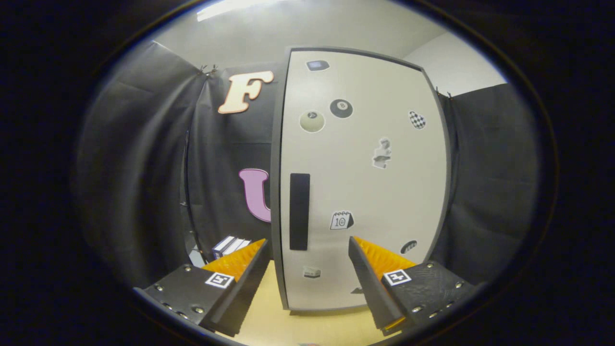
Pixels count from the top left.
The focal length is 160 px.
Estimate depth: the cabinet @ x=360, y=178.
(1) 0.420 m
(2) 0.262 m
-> 2
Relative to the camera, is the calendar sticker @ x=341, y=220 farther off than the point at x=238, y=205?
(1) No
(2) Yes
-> 1
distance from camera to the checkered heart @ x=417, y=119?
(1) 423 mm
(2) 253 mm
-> 2
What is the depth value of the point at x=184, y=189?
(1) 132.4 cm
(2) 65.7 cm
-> 2
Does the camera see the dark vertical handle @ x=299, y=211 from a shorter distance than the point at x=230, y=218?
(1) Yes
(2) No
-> 1
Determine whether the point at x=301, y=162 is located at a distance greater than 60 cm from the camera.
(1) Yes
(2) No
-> 2
